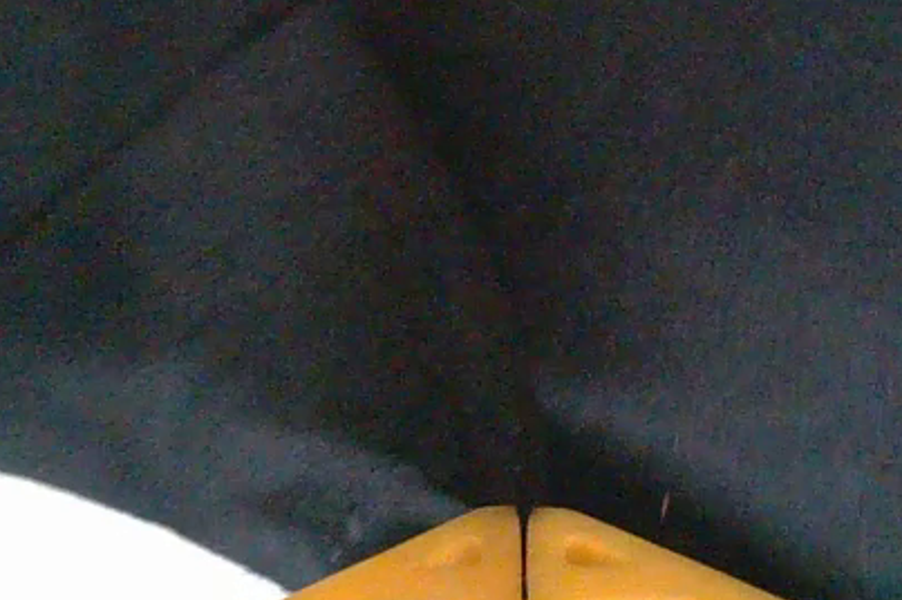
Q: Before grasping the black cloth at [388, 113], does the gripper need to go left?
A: yes
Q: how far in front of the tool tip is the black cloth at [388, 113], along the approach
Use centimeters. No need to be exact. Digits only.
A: 3
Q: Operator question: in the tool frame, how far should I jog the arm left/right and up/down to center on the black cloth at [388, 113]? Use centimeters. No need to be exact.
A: left 2 / up 4
